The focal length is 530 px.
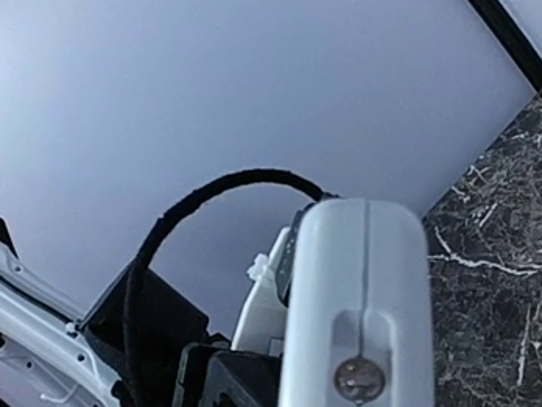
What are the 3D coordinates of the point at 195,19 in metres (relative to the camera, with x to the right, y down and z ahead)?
(-0.109, -0.251, 0.705)

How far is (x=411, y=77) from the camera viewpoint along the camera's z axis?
2.505 ft

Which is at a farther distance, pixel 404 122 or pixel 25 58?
pixel 404 122

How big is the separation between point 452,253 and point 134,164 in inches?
17.29

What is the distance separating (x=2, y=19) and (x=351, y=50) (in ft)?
1.67

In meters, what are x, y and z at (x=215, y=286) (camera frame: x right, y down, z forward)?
(-0.081, 0.120, 0.773)

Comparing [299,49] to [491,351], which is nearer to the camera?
[491,351]

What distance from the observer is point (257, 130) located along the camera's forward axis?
74.3cm

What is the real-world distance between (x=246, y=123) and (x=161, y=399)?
1.610 feet

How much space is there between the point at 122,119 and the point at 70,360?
417mm

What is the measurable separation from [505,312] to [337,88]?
0.41 m

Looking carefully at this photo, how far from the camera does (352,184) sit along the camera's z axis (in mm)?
780

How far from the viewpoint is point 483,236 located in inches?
23.54

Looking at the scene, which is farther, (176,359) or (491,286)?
(491,286)

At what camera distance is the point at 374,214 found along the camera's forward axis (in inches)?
2.72

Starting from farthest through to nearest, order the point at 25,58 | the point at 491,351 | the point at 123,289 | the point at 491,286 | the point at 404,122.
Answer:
the point at 404,122, the point at 25,58, the point at 491,286, the point at 491,351, the point at 123,289

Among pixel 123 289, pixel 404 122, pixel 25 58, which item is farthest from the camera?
pixel 404 122

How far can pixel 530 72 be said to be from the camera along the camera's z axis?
0.77 m

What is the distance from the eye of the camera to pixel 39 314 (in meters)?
0.39

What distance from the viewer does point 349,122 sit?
2.492ft

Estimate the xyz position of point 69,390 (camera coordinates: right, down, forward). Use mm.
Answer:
(-206, 187, 493)

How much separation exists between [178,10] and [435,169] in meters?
0.45

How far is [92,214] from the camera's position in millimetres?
733
